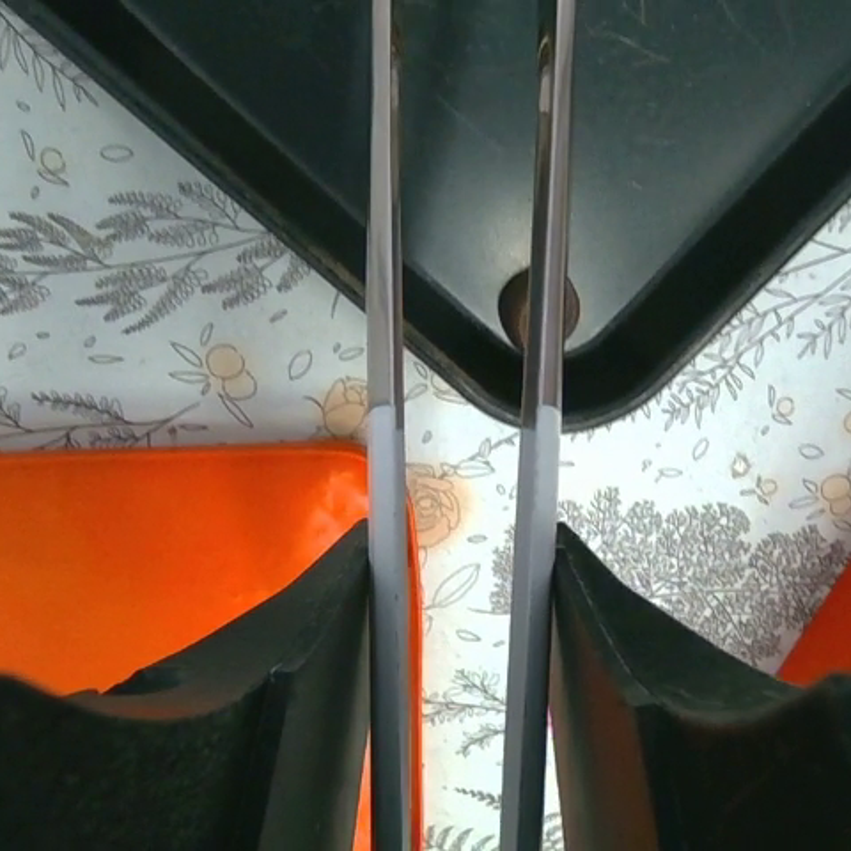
Q1. How far must you still advance to be level with the tray at pixel (750, 98)?
A1. 0.126 m

Q2. How much left-right adjustment before the fingers are lined up with the tray at pixel (750, 98)?
A2. 0.079 m right

